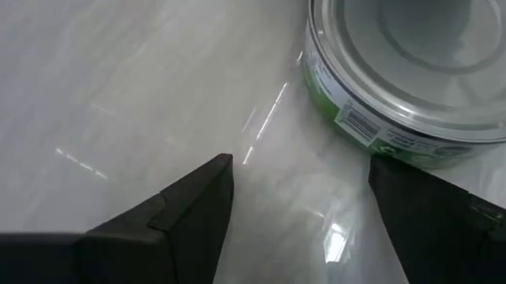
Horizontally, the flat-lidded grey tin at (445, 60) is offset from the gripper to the right.
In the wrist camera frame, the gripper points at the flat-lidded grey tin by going up.
